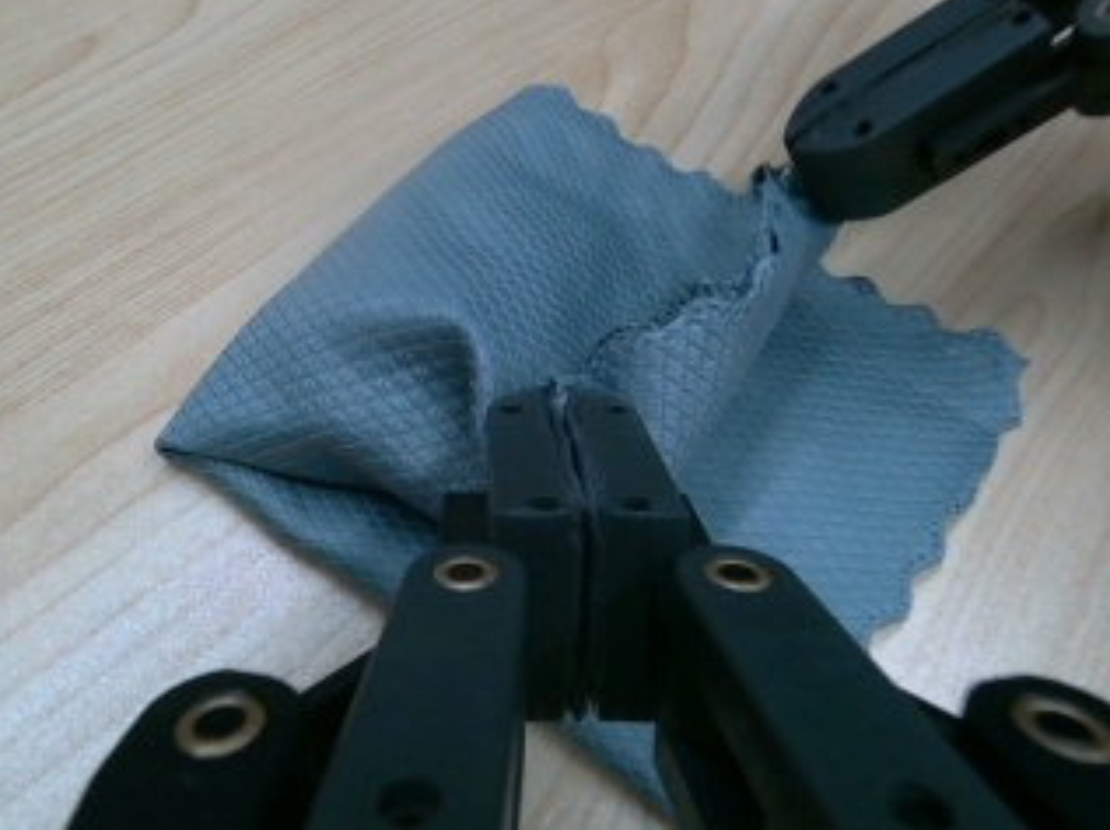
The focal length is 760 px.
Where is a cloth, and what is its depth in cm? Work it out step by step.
Position in the image: (555, 260)
Edge pixels: (345, 235), (910, 600)
Size in pixels = √((910 − 345)² + (600 − 235)²) = 673 px
True size ≈ 11.9 cm
Distance from the camera = focal length × true size / size in pixels = 760 × 11.9 / 673 = 13.4 cm
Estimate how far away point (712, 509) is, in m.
0.135
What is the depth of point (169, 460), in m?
0.137
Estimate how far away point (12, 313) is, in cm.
15.3
